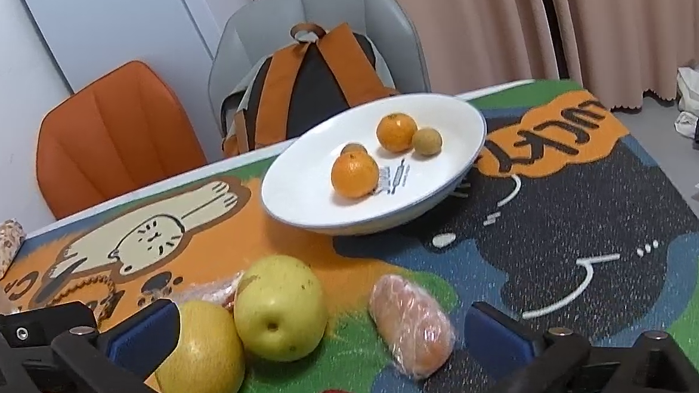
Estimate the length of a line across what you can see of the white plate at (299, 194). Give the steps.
True size ≈ 19.5 cm
Edges: (262, 203), (485, 130)
Size in pixels = √((485 − 262)² + (203 − 130)²) = 235 px
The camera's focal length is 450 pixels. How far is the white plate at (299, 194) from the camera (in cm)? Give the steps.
Distance from the camera = focal length × true size / size in pixels = 450 × 19.5 / 235 = 37.3 cm
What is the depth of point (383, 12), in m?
0.765
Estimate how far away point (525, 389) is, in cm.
6.7
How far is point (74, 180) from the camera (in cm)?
109.8
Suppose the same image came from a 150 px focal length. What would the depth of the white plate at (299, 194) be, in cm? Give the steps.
Distance from the camera = focal length × true size / size in pixels = 150 × 19.5 / 235 = 12.4 cm
